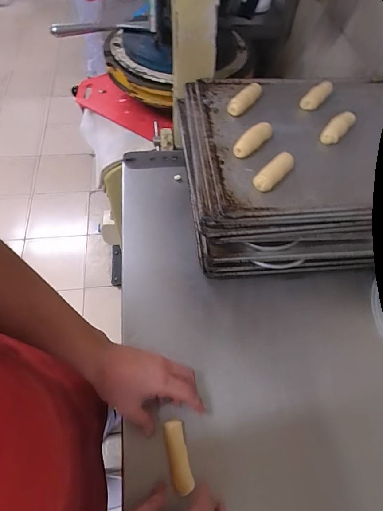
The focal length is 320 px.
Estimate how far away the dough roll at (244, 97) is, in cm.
58.5
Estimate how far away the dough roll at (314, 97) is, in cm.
60.7
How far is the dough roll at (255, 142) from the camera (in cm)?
52.9
